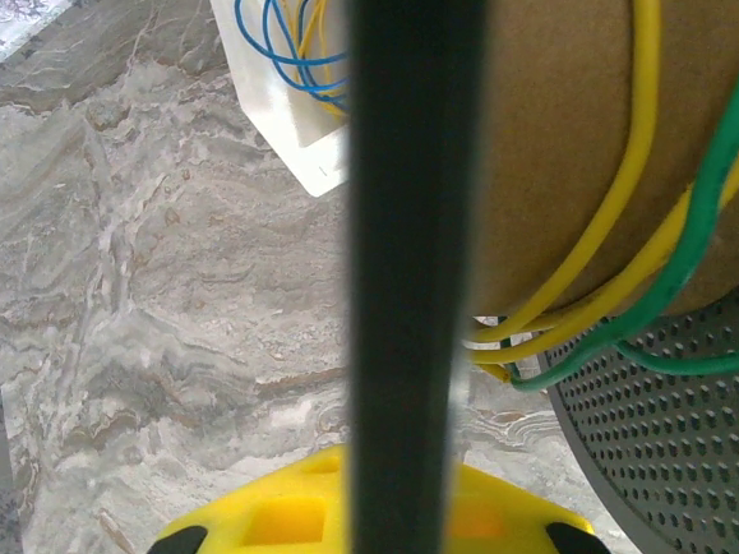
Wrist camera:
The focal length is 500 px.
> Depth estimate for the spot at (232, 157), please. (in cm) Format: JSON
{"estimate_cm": 36.7}
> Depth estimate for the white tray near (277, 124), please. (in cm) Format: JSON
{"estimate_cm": 27.6}
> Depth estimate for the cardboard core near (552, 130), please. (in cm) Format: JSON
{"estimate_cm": 6.2}
